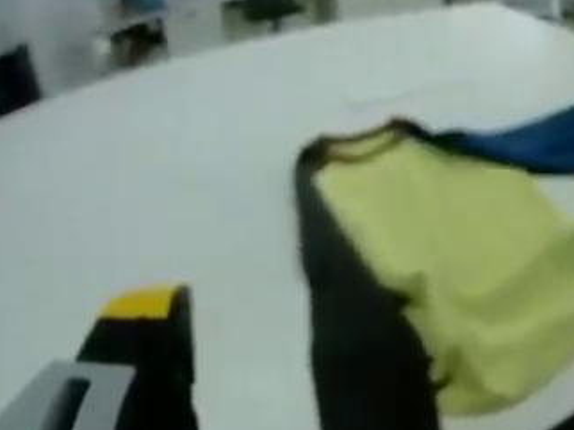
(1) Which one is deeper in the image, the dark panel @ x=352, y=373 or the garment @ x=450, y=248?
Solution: The garment.
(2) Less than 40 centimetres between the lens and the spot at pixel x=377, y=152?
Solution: No.
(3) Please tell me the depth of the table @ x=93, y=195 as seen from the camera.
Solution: 60.4 centimetres.
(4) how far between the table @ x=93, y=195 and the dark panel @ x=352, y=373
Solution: 51.6 centimetres.
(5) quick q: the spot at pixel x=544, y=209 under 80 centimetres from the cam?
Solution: Yes.
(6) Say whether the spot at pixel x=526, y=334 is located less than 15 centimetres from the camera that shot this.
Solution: No.
